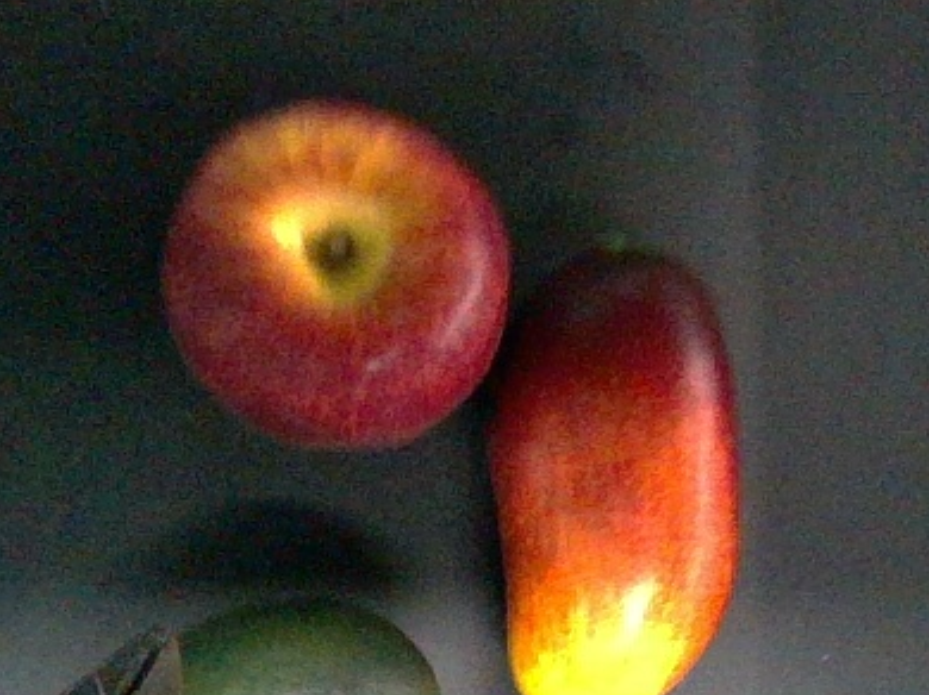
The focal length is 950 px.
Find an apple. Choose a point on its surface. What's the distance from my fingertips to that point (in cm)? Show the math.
Where the fingertips would meet: at (566, 667), depth ≈ 10.0 cm
Apple: at (334, 258), depth ≈ 16.6 cm
Forward = object depth − fingertip depth = 16.6 − 10.0 = 6.6 cm
Right of the fingertips ≈ -3.5 cm
Down from the fingertips ≈ -5.7 cm
Distance = √(forward² + right² + down²) = √(6.6² + (-3.5)² + (-5.7)²) = 9.4 cm
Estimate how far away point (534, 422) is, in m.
0.195
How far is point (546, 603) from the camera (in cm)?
19.4
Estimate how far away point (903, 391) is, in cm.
25.0
